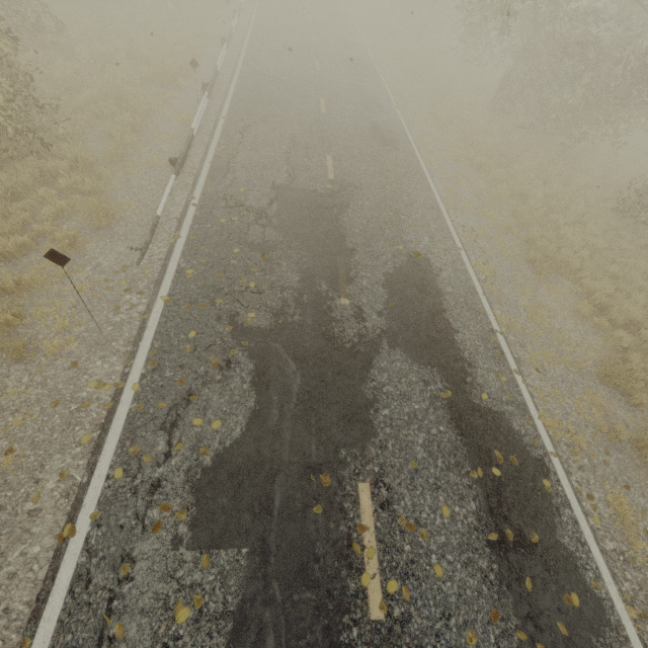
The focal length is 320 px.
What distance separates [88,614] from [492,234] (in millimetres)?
12004

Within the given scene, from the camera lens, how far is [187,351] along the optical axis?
561 centimetres

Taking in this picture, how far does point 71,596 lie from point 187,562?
4.01 feet

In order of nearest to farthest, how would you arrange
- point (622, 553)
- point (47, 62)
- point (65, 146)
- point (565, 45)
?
point (622, 553), point (65, 146), point (47, 62), point (565, 45)

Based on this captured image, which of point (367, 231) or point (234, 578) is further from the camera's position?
point (367, 231)

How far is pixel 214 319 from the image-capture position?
6117 millimetres

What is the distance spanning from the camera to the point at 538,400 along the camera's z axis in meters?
6.63

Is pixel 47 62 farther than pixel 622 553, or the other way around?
pixel 47 62

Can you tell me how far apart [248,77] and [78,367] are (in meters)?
14.1

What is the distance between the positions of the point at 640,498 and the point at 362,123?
1394 centimetres

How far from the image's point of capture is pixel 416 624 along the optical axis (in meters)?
3.95

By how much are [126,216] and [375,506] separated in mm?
8072

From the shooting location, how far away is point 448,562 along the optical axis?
14.4 feet

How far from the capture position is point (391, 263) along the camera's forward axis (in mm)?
8008

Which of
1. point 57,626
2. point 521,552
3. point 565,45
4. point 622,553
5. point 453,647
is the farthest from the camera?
point 565,45

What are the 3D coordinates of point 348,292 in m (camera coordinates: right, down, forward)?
(0.55, -0.70, 7.12)

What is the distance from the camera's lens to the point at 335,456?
16.3ft

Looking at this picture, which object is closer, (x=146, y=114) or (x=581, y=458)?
(x=581, y=458)

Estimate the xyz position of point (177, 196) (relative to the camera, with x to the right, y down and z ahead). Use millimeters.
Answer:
(-3789, -3291, 8391)

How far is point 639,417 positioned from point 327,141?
11586 millimetres

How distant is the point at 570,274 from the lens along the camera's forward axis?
32.1 feet

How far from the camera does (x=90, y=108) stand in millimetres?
10016

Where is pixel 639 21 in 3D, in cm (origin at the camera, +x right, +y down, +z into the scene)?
(1502, -1439, 1543)
